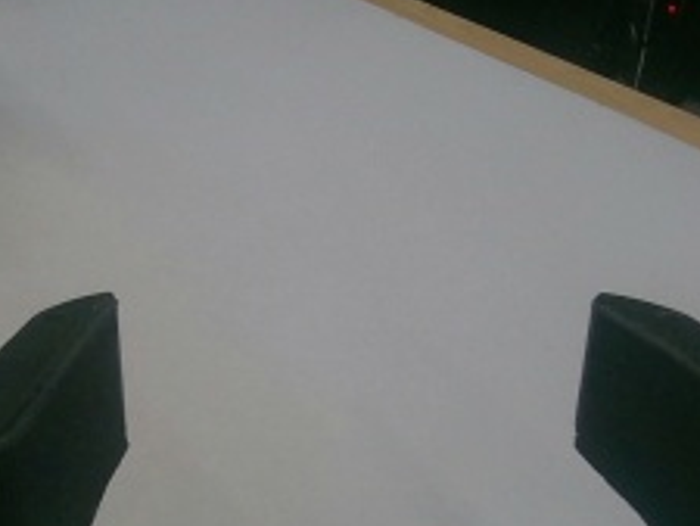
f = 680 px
- Verify: the spot at x=664, y=234 has smaller depth from the camera than the spot at x=381, y=63.
(a) No
(b) Yes
- b
- distance camera the spot at x=4, y=76
(a) 424 mm
(b) 841 mm
- a
- how far between the spot at x=98, y=141 and the spot at x=312, y=412
(a) 126 mm
(b) 221 mm
- b
- For this image, is the camera closer to the spot at x=359, y=57 or not, when compared with the spot at x=312, y=412?
(a) Yes
(b) No
- b
- Ranking the spot at x=98, y=141 and the spot at x=241, y=409 by distance from the camera, which comes out farther?
(a) the spot at x=241, y=409
(b) the spot at x=98, y=141
- b
